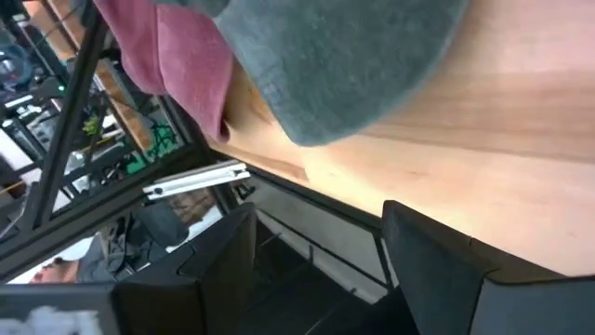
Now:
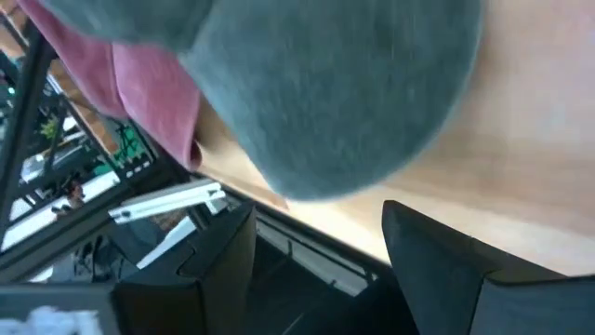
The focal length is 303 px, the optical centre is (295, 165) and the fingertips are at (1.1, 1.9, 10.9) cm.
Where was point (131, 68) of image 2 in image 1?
[172, 41]
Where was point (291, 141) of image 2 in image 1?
[309, 82]
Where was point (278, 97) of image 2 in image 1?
[299, 37]
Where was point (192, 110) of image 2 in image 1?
[224, 80]
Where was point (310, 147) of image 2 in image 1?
[325, 85]
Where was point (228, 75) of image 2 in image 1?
[258, 24]
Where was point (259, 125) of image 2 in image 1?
[283, 68]
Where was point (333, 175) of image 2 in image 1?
[344, 111]
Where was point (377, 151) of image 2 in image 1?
[383, 83]
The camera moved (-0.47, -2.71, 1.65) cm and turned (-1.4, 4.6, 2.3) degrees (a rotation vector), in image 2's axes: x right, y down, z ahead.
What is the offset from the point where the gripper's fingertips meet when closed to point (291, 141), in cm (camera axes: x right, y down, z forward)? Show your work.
Match in image 1: (309, 82)
Lens distortion: small
With the camera's turn undone = (309, 82) rotated by (1.4, -4.6, -2.3) degrees = (281, 74)
Shift in y = 74 - 141 = -67 px
Pixels from centre = 74 - 165 = -91 px
Depth = (focal length · move down - pixels from centre · move ahead) / shift = (303 · (-2.71) - (-91) · 1.65) / (-67) = (-821.13 - (-150.15)) / (-67) = -670.98 / (-67) = 10.0 cm
Right of the camera = (x - centre x) · depth / focal length = (291 - 295) · 10.0 / 303 = -0.1 cm
Down from the camera = (y - centre y) · depth / focal length = (141 - 165) · 10.0 / 303 = -0.8 cm
Offset = (right, down, depth) - fingertips = (-0.1, -0.8, 10.0) - (1.1, 1.9, 10.9) = (-1.2, -2.7, -0.9) cm
Between the fingers? no
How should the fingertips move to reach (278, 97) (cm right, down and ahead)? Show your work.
Match in image 1: (299, 37)
Lens distortion: small
With the camera's turn undone = (299, 37) rotated by (1.4, -4.6, -2.3) degrees = (269, 28)
Shift in y = 28 - 97 = -69 px
Pixels from centre = 28 - 165 = -137 px
Depth = (focal length · move down - pixels from centre · move ahead) / shift = (303 · (-2.71) - (-137) · 1.65) / (-69) = (-821.13 - (-226.05)) / (-69) = -595.08 / (-69) = 8.6 cm
Right of the camera = (x - centre x) · depth / focal length = (278 - 295) · 8.6 / 303 = -0.5 cm
Down from the camera = (y - centre y) · depth / focal length = (97 - 165) · 8.6 / 303 = -1.9 cm
Offset = (right, down, depth) - fingertips = (-0.5, -1.9, 8.6) - (1.1, 1.9, 10.9) = (-1.6, -3.8, -2.3) cm
Between the fingers? no
